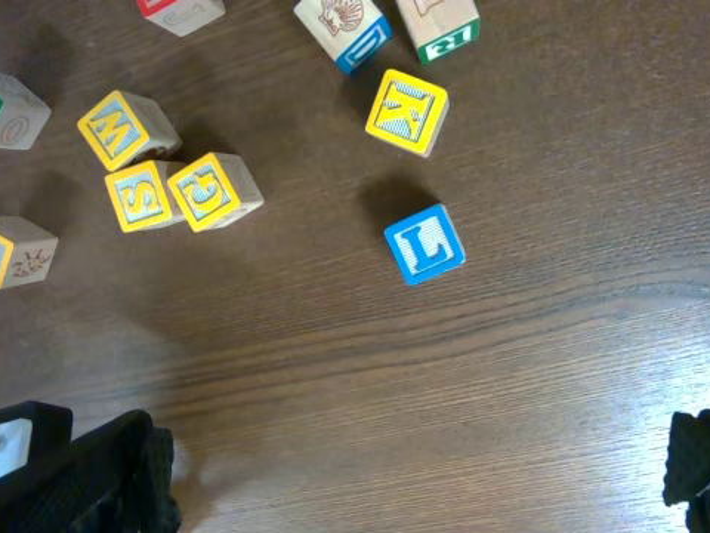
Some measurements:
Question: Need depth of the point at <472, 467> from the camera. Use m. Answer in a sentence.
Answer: The point at <472, 467> lies at roughly 0.271 m from the camera.

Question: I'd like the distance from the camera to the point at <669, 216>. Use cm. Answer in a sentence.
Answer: The distance from the camera to the point at <669, 216> is 22.8 cm.

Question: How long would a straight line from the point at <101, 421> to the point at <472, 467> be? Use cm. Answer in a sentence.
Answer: In the real scene, the point at <101, 421> and the point at <472, 467> are separated by 23.6 cm, point to point.

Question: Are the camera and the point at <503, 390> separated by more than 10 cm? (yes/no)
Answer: Yes

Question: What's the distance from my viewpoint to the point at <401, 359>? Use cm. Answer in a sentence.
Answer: From where the picture was taken, the point at <401, 359> is about 27.0 cm away.

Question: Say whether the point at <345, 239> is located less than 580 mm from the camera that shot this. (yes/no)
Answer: Yes

